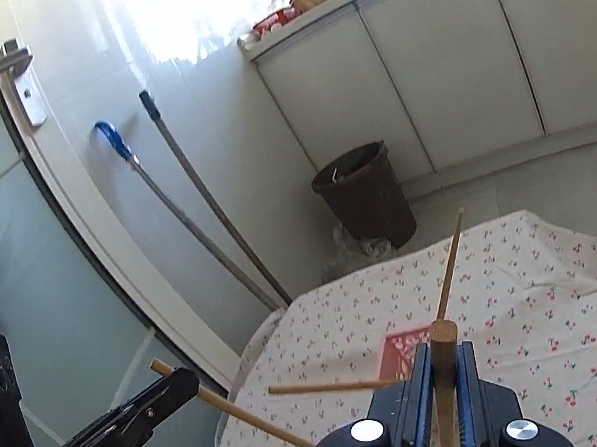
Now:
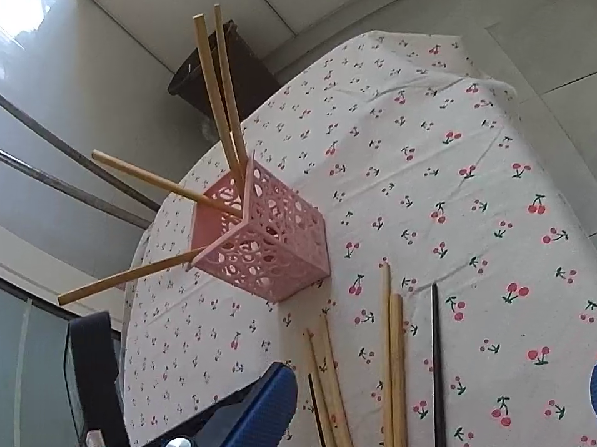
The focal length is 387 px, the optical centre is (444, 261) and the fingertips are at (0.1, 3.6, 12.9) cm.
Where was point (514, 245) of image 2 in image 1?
out of view
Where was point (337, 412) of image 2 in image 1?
out of view
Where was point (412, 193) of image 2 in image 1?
[553, 377]
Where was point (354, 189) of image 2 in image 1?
[506, 361]
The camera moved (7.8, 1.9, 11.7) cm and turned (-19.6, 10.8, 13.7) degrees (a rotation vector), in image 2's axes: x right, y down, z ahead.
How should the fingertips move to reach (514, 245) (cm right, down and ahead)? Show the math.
Same point in image 1: out of view, so can't triangulate
Depth ~ 26.5 cm
Right of the camera = (x - centre x) * depth / focal length = (514 - 444) * 26.5 / 387 = 4.8 cm
Down from the camera = (y - centre y) * depth / focal length = (245 - 261) * 26.5 / 387 = -1.1 cm
From the fingertips = (right, down, depth) - fingertips = (4.8, -1.1, 26.5) - (0.1, 3.6, 12.9) = (4.7, -4.7, 13.6) cm
Is that point where the fingertips would close? no
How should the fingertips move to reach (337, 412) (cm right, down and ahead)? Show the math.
Same point in image 1: out of view, so can't triangulate
Depth ~ 26.0 cm
Right of the camera ~ -7.8 cm
Down from the camera ~ 11.1 cm
From the fingertips = (right, down, depth) - fingertips = (-7.8, 11.1, 26.0) - (0.1, 3.6, 12.9) = (-7.9, 7.5, 13.1) cm
Is that point where the fingertips would close? no
